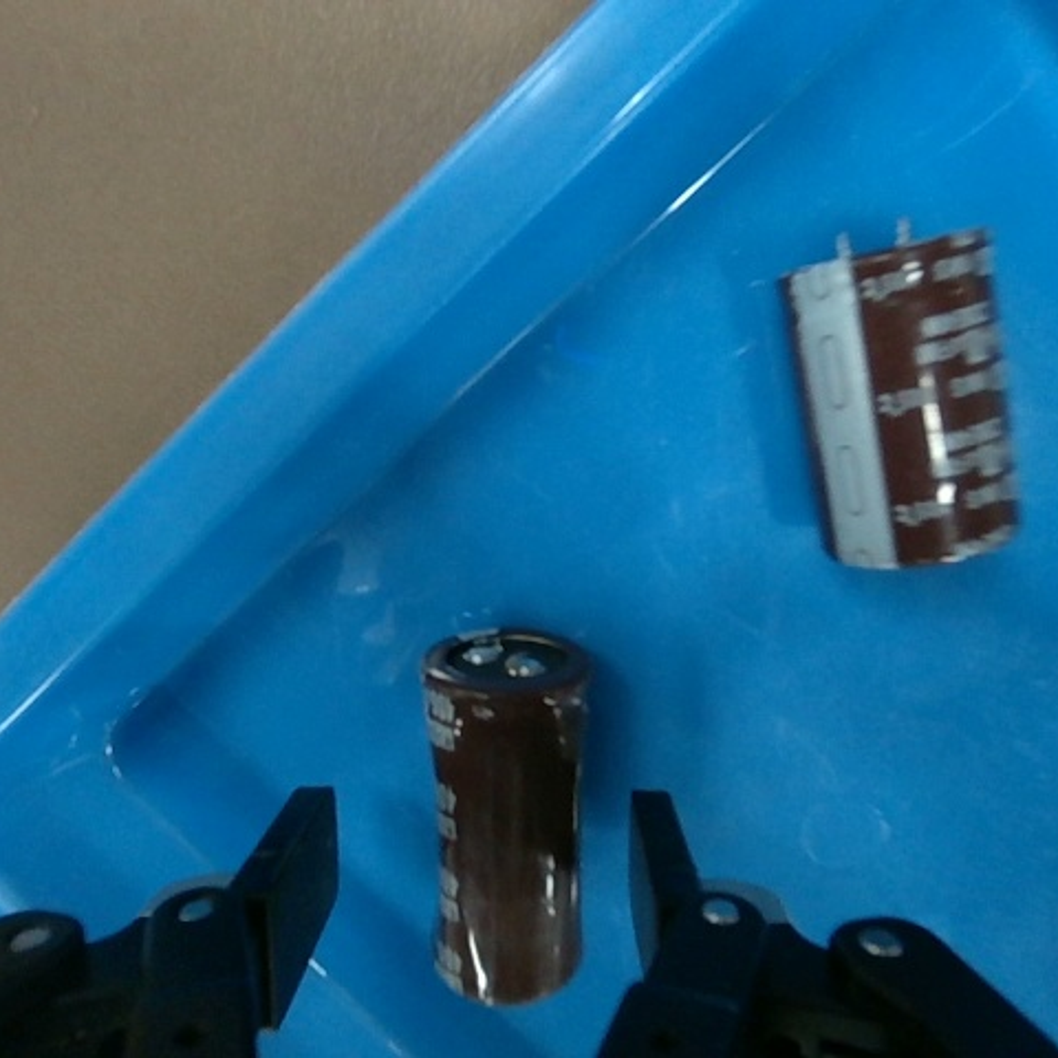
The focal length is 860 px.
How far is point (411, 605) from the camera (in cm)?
16.3
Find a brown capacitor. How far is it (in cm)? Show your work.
Location: (505, 818)
Edge pixels: (505, 629), (505, 1006)
Apparent size = 1006 − 629 = 377 px
Physical size ≈ 6.5 cm
Distance from the camera = focal length × physical size / apparent size = 860 × 6.5 / 377 = 14.8 cm
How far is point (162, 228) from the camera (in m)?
0.15
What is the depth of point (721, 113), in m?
0.12
